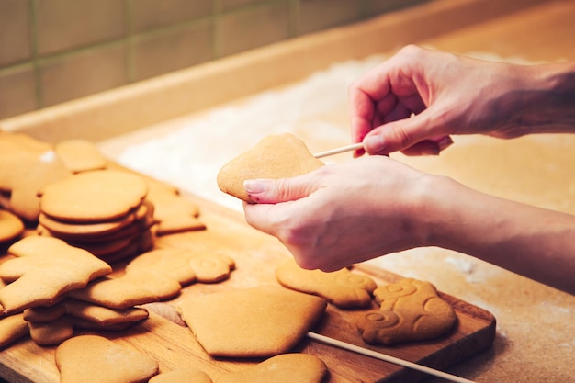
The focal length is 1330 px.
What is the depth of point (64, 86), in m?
1.464
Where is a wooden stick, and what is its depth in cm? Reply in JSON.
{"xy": [340, 150], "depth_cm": 110.4}
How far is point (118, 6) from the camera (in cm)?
148.0
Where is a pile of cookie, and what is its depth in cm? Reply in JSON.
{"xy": [99, 213], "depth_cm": 112.6}
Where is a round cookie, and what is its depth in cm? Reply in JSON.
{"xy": [93, 196], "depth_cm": 115.9}
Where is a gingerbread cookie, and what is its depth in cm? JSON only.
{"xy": [250, 321], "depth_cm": 106.3}
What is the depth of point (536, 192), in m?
1.405
